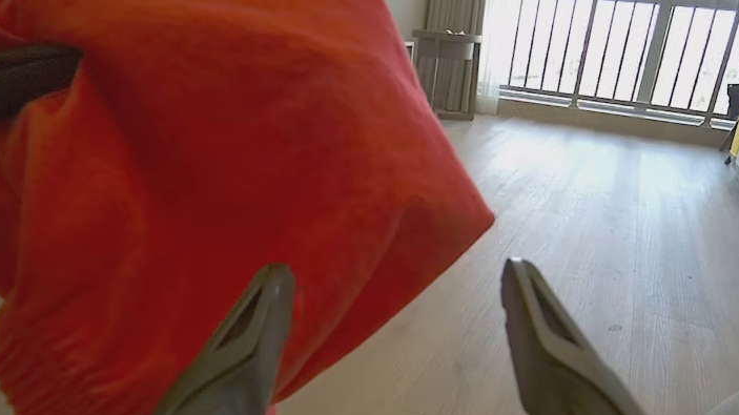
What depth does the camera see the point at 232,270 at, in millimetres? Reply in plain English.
From the viewpoint of this photo, the point at 232,270 is 142 millimetres away.

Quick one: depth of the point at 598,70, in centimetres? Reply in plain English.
The point at 598,70 is at a depth of 328.5 centimetres.

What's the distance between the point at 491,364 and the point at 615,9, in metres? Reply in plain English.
Straight-line distance, the point at 491,364 to the point at 615,9: 2.936 metres.

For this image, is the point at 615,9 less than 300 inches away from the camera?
Yes.

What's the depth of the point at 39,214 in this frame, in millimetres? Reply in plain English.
Relative to the camera, the point at 39,214 sits at a depth of 122 millimetres.

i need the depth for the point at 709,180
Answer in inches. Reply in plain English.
The z-distance from the camera to the point at 709,180 is 90.0 inches.

